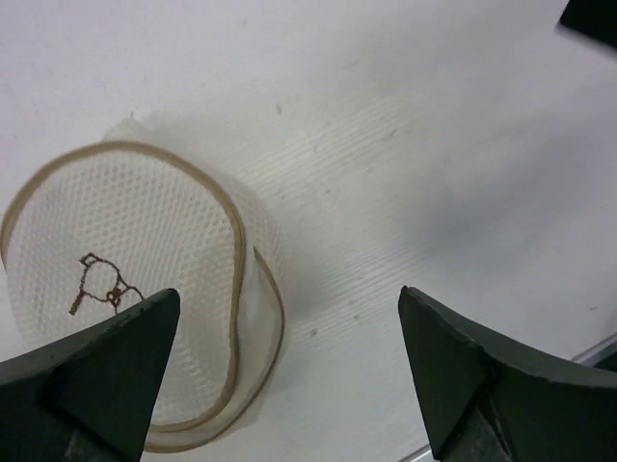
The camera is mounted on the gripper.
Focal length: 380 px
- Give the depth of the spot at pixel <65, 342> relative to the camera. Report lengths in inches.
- around 3.6 in
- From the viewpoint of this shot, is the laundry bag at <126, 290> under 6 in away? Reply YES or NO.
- NO
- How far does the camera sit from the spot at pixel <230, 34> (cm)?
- around 25.6 cm
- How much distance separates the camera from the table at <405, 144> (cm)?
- around 26.6 cm
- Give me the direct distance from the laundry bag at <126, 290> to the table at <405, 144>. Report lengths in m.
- around 0.200 m
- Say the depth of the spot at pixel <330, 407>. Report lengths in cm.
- around 26.4 cm
